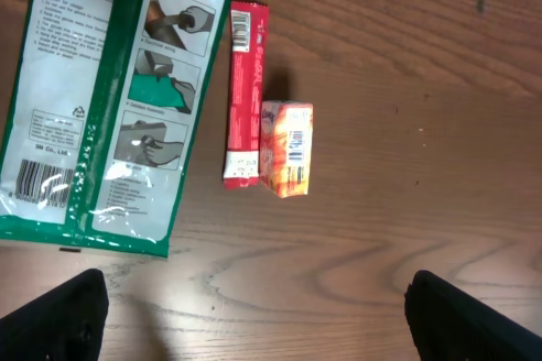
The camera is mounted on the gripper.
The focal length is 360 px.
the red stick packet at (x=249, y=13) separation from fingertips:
252 mm.
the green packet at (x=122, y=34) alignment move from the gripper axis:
Left 96 mm; up 42 mm.
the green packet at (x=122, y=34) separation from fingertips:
229 mm.
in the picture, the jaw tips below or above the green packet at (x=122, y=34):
Below.
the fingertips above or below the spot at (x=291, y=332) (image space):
Above.
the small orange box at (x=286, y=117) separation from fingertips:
192 mm.
